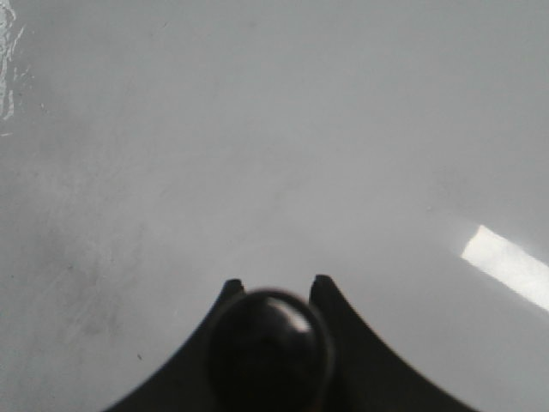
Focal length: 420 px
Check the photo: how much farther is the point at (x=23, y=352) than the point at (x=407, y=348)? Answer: 3.8 cm
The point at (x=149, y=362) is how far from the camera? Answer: 19.1 cm
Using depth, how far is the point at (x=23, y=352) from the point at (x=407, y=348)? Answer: 18.1 cm
